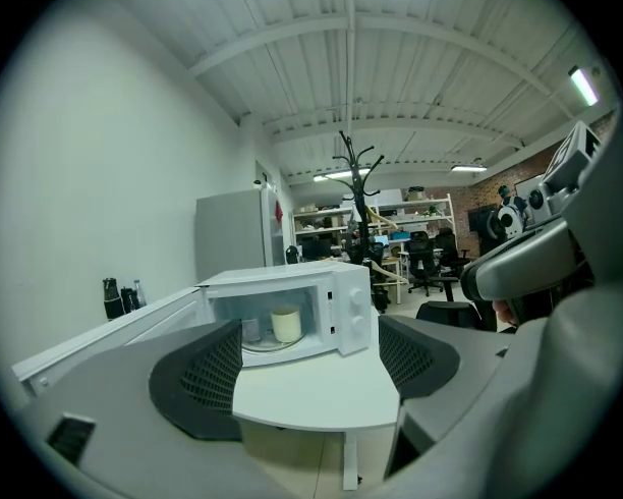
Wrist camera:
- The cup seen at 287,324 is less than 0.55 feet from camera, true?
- No.
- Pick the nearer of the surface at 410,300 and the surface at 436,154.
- The surface at 410,300.
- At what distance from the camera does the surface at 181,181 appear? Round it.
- 3 feet.
